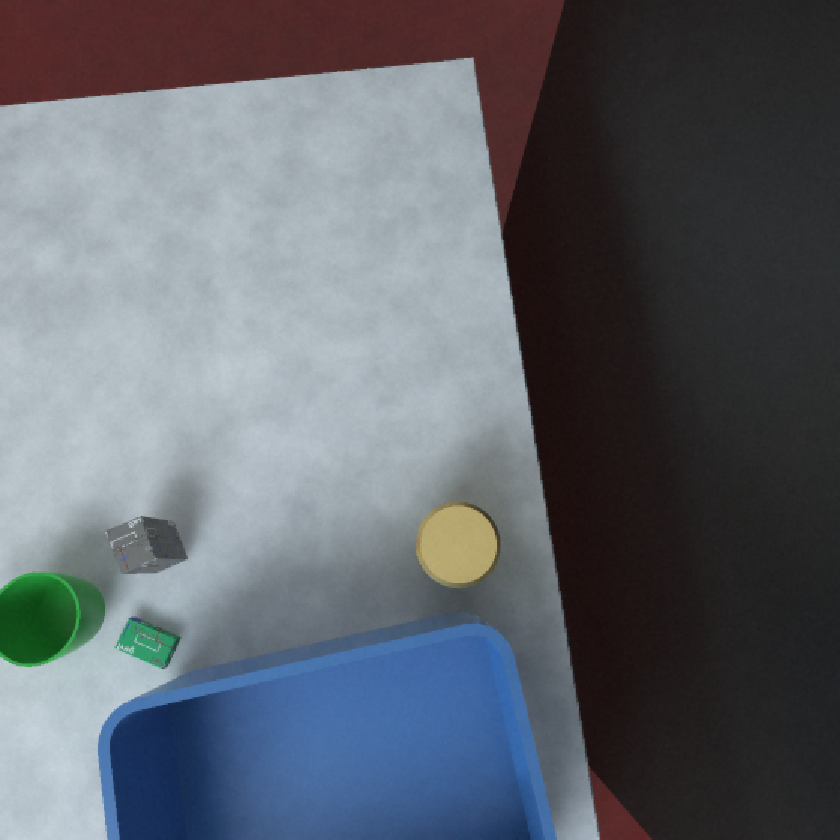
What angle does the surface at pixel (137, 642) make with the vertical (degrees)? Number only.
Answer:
90
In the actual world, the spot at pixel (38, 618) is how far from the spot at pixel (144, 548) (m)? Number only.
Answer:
0.17
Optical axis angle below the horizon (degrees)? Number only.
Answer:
78
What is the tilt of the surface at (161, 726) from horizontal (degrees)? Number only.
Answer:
90
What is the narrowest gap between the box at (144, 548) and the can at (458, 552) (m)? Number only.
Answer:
0.23
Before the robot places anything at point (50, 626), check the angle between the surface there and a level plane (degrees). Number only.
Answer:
0
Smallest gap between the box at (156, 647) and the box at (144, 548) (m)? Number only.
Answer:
0.05
